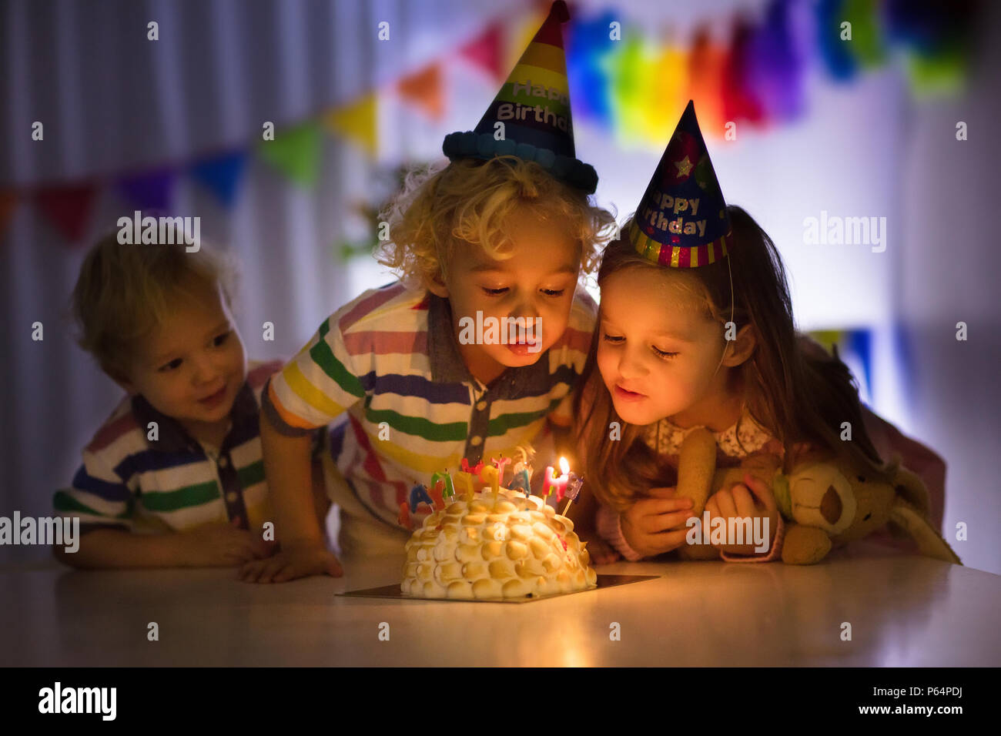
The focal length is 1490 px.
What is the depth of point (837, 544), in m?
1.63
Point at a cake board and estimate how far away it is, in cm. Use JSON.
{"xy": [527, 599], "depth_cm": 137.2}
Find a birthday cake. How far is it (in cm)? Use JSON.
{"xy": [497, 550], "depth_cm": 137.7}
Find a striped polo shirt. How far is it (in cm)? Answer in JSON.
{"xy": [417, 393], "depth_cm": 165.3}
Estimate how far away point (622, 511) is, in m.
1.60
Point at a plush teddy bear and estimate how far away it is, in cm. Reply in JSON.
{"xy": [814, 500], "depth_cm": 155.7}
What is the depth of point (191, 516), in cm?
179.4
